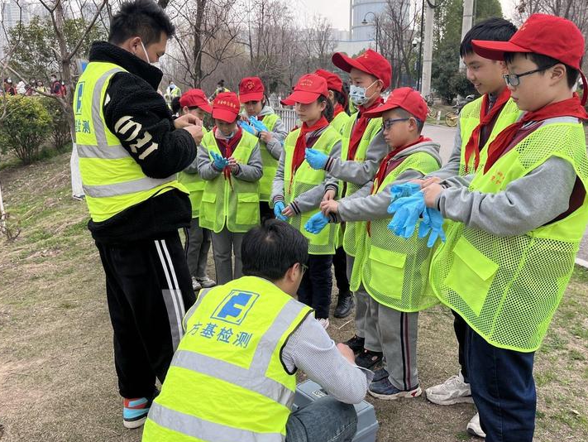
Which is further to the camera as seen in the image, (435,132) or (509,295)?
(435,132)

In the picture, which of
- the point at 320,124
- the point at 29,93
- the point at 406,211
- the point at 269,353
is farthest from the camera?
the point at 29,93

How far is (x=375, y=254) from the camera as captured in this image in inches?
113

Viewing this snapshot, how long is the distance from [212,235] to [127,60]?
7.36ft

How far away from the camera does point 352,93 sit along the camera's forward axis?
11.2 feet

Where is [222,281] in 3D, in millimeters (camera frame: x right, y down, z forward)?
(-626, 530, 4480)

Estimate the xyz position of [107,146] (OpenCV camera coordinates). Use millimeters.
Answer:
(-871, -351, 2418)

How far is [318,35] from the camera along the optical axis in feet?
97.5

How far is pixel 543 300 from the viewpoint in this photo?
195 cm

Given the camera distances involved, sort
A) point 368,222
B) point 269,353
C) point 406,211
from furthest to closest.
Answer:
point 368,222, point 406,211, point 269,353

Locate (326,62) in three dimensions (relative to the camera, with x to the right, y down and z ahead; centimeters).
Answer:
(191, -935, 3028)

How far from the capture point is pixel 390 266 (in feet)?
9.06

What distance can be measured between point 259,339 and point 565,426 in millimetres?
1976

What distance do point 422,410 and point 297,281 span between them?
1.37 metres

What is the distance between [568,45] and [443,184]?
2.52ft

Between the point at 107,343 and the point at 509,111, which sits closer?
the point at 509,111

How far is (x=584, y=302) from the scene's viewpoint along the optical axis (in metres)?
4.15

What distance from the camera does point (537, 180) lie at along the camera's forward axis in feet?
5.82

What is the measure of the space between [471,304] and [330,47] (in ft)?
108

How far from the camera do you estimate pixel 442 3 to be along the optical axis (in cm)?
3217

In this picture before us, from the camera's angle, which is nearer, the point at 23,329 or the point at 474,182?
the point at 474,182

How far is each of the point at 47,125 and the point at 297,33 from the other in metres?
15.8

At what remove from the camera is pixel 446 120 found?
22201mm
